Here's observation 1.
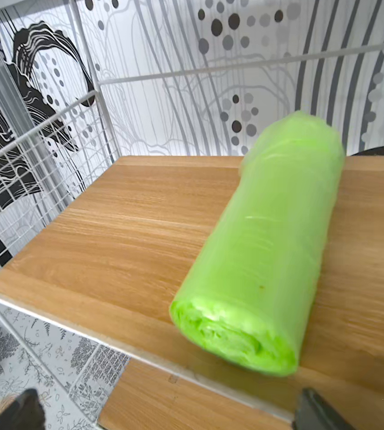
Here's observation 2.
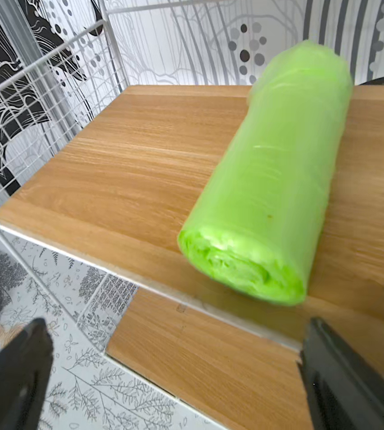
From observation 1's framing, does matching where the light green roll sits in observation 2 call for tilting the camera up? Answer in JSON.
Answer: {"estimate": "no"}
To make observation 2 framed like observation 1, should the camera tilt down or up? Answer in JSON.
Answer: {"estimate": "up"}
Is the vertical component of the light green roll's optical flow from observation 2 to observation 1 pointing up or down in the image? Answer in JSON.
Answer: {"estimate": "down"}
